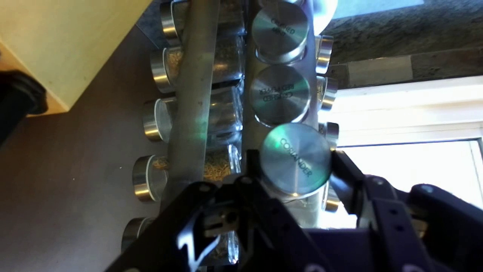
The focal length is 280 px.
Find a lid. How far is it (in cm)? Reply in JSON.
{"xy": [280, 94], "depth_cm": 17.2}
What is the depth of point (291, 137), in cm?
15.5
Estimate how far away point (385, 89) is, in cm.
43.3
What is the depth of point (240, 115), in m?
0.19
